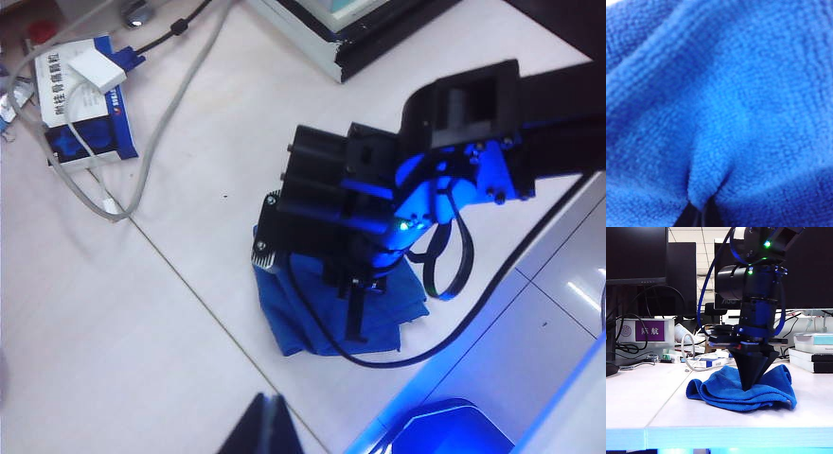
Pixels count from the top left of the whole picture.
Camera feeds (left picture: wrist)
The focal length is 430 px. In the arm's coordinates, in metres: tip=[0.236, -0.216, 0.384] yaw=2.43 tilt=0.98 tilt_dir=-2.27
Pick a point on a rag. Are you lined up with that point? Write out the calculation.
Rag: pixel (313, 323)
Going straight down, the gripper lands at: (304, 438)
Offset right in the picture ≈ 0.006 m
Offset up in the picture ≈ 0.103 m
Picture right, in the arm's axes = (cos(yaw), sin(yaw)) = (cos(2.43), sin(2.43)) = (-0.757, 0.653)
Picture up, in the arm's axes = (-sin(yaw), cos(yaw)) = (-0.653, -0.757)
Move = offset right * picture right + offset up * picture up = 0.006 * (-0.757, 0.653) + 0.103 * (-0.653, -0.757) = (-0.072, -0.074) m
New position = tip + move = (0.236, -0.216) + (-0.072, -0.074) = (0.164, -0.290) m
Distance to move = sqrt((-0.072)^2 + (-0.074)^2) = 0.103 m
Lined up (within 0.02 m)? 0.103 >= 0.02, so no
